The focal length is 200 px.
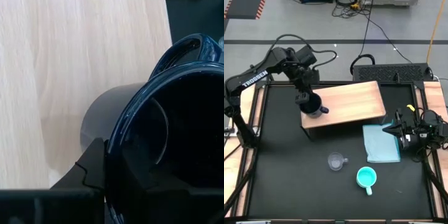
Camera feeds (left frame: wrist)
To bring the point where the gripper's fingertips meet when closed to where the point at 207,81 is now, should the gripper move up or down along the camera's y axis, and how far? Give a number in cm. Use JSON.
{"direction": "up", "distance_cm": 3.6}

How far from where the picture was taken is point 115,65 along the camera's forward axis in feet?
0.62

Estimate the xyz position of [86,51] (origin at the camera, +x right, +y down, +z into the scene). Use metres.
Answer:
(-0.023, -0.055, 0.181)

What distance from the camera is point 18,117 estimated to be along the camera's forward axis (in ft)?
0.54

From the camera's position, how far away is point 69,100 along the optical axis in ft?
0.57

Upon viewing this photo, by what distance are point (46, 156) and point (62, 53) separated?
0.09 meters

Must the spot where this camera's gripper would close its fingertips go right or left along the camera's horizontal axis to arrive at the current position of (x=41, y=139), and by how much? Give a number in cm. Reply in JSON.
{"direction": "left", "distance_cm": 5.9}

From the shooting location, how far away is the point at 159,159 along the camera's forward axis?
0.17 metres

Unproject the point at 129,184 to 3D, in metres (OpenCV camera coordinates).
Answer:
(0.006, 0.026, 0.073)

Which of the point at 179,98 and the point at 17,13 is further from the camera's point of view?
the point at 17,13

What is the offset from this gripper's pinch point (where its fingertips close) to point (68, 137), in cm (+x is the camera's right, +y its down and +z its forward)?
(-3.6, 0.2, 6.4)

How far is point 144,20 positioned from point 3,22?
12.8cm

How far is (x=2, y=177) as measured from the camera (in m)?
0.16

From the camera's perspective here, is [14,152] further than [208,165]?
Yes

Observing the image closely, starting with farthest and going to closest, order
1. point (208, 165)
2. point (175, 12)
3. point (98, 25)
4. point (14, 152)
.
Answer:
point (175, 12)
point (98, 25)
point (14, 152)
point (208, 165)

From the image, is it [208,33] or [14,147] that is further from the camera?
[208,33]

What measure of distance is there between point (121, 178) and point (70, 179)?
28 millimetres

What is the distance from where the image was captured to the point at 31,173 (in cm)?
16.5

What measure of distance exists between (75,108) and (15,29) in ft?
0.28

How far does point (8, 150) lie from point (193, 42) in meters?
0.16

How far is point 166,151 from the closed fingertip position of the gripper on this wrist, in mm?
74

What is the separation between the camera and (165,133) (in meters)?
0.17

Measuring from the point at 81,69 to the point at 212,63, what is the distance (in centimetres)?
11.0

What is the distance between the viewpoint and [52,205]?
0.03 metres

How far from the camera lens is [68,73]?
0.578 ft

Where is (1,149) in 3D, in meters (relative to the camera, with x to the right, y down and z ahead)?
(-0.093, 0.032, 0.160)

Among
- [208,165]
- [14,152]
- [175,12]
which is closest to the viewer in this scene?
[208,165]
